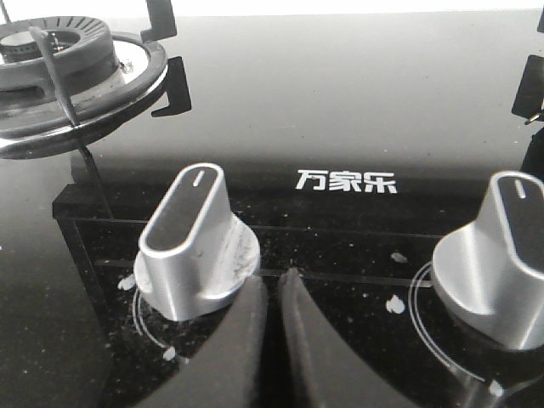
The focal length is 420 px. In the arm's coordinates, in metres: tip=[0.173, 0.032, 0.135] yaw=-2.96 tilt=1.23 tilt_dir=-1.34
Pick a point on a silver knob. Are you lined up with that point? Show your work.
Silver knob: pixel (191, 242)
Spot straight below the gripper: (280, 361)
Offset right in the picture ≈ -0.023 m
Offset up in the picture ≈ 0.015 m
Picture right, in the arm's axes = (cos(yaw), sin(yaw)) = (cos(-2.96), sin(-2.96)) = (-0.984, -0.181)
Picture up, in the arm's axes = (-sin(yaw), cos(yaw)) = (0.181, -0.984)
Move = offset right × picture right + offset up × picture up = -0.023 × (-0.984, -0.181) + 0.015 × (0.181, -0.984) = (0.025, -0.011) m
New position = tip + move = (0.173, 0.032) + (0.025, -0.011) = (0.198, 0.021) m
Length of the move = √(0.025² + (-0.011)²) = 0.027 m
Lined up (within 0.02 m)? 0.027 ≥ 0.02, so no
